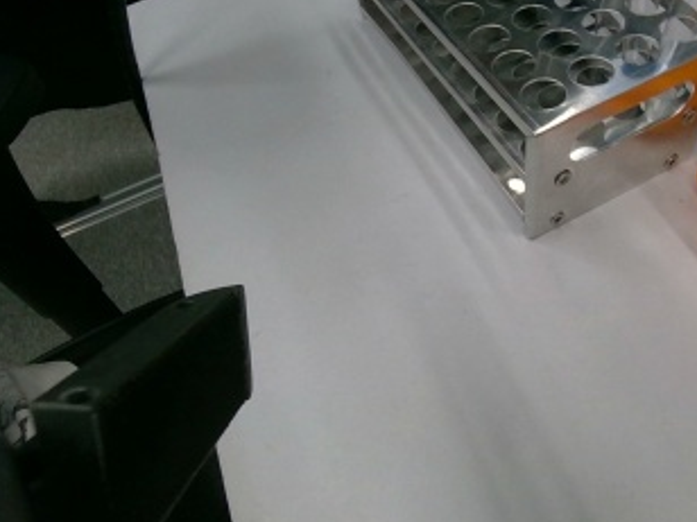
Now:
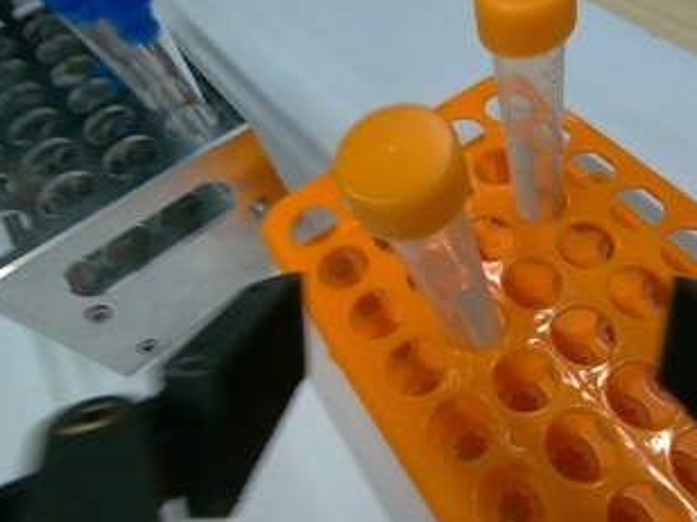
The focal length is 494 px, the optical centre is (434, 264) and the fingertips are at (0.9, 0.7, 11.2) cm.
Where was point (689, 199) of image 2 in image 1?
out of view
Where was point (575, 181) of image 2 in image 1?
out of view
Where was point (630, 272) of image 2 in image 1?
out of view
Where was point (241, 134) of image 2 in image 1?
out of view
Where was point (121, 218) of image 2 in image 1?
[632, 96]
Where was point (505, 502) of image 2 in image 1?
out of view
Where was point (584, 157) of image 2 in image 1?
out of view
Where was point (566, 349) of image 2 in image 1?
out of view
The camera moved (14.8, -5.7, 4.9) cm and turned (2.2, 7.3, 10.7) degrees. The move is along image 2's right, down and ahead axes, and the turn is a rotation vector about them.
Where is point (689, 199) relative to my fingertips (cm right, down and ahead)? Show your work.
In image 1: out of view, so can't triangulate
Estimated depth ≈ 16.2 cm
Right of the camera = (x - centre x) * depth / focal length = (689 - 434) * 16.2 / 494 = 8.4 cm
Down from the camera = (y - centre y) * depth / focal length = (199 - 264) * 16.2 / 494 = -2.1 cm
Offset = (right, down, depth) - fingertips = (8.4, -2.1, 16.2) - (0.9, 0.7, 11.2) = (7.5, -2.8, 5.0) cm
Is that point where the fingertips would close? no
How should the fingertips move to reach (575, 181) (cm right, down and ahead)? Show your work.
In image 1: out of view, so can't triangulate
Estimated depth ≈ 17.3 cm
Right of the camera = (x - centre x) * depth / focal length = (575 - 434) * 17.3 / 494 = 4.9 cm
Down from the camera = (y - centre y) * depth / focal length = (181 - 264) * 17.3 / 494 = -2.9 cm
Offset = (right, down, depth) - fingertips = (4.9, -2.9, 17.3) - (0.9, 0.7, 11.2) = (4.0, -3.6, 6.1) cm
Is that point where the fingertips would close? no
